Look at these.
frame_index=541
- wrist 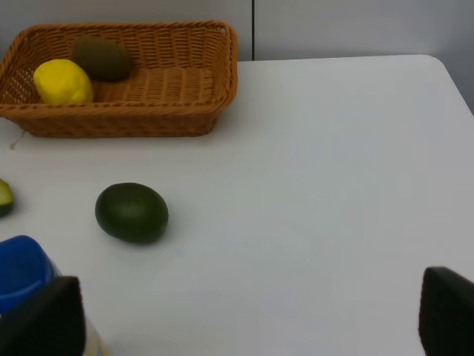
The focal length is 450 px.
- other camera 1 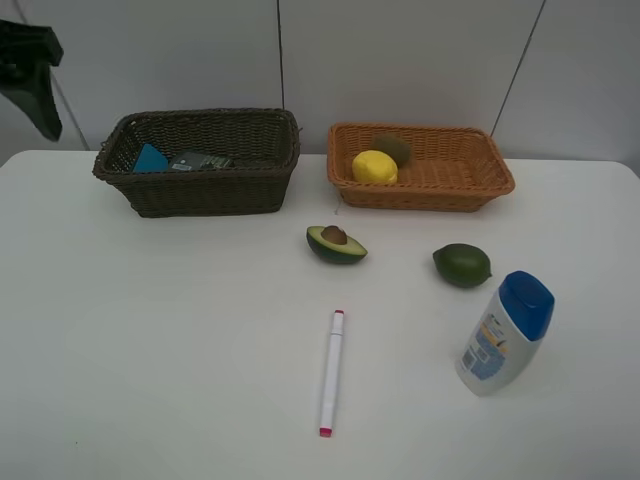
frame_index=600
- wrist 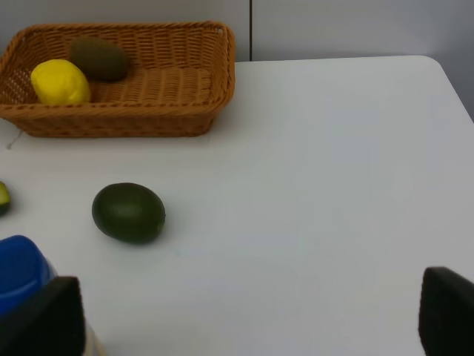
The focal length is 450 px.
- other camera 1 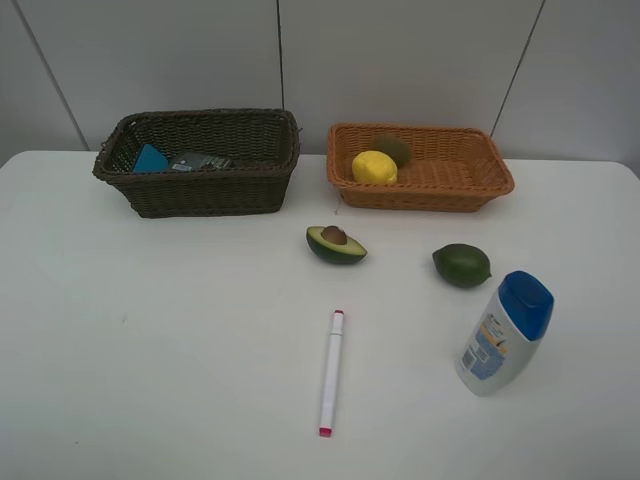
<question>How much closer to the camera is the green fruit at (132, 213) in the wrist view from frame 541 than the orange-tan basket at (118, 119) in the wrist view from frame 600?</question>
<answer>97 millimeters.</answer>
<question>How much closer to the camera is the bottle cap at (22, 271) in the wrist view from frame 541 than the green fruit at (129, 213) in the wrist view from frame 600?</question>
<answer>177 millimeters.</answer>
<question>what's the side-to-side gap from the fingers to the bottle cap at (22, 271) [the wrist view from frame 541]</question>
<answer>Left 117 millimeters.</answer>
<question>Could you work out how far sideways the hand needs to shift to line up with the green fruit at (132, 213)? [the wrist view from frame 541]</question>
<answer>Left 94 millimeters.</answer>
